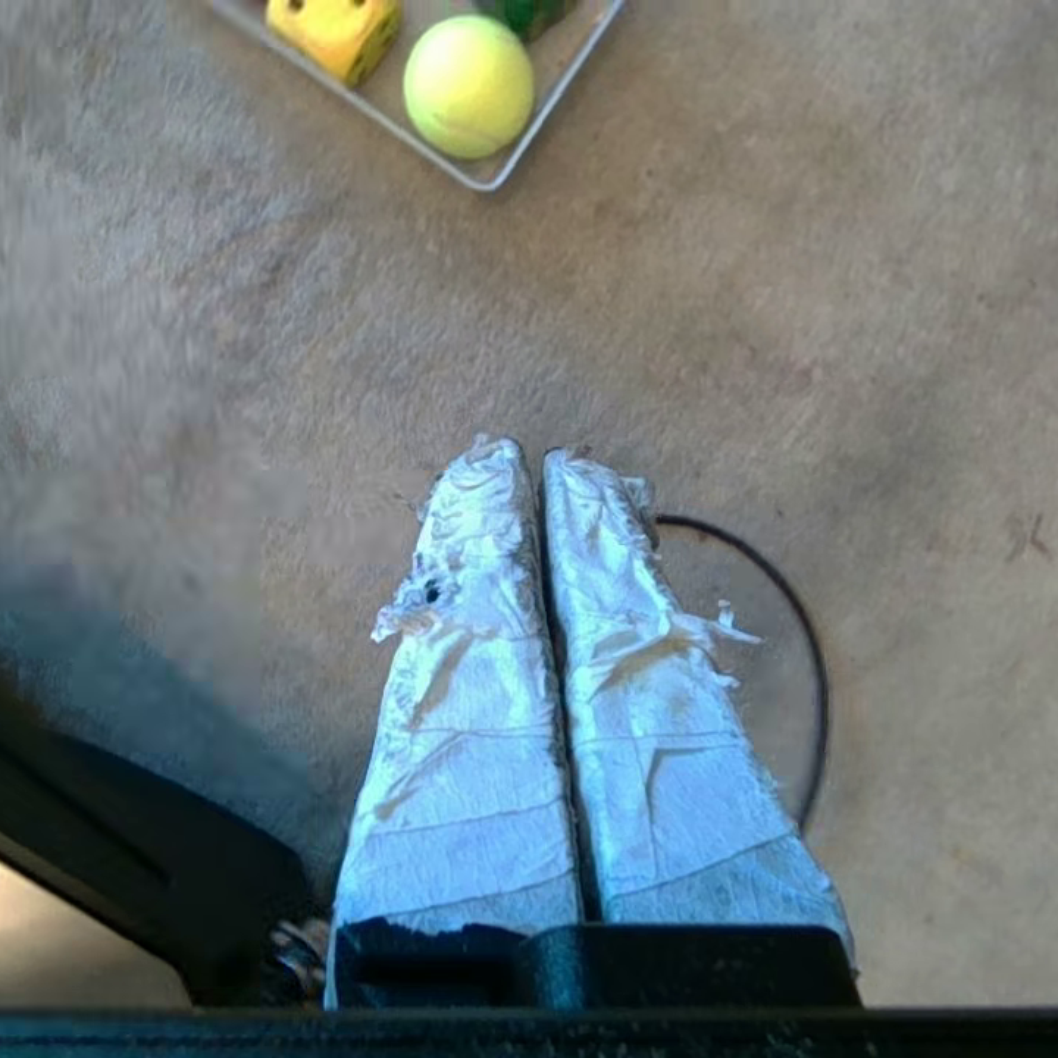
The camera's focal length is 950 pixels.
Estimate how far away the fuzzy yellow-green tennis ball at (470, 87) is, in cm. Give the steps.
Real span ~ 6.3 cm
Edges: (404, 87), (532, 87)
Span in the image = 532 - 404 = 128 px
Distance from the camera = focal length * real span / span in the image = 950 * 6.3 / 128 = 46.8 cm
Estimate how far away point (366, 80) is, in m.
0.499
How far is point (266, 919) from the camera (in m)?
0.415
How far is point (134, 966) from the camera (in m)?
0.346
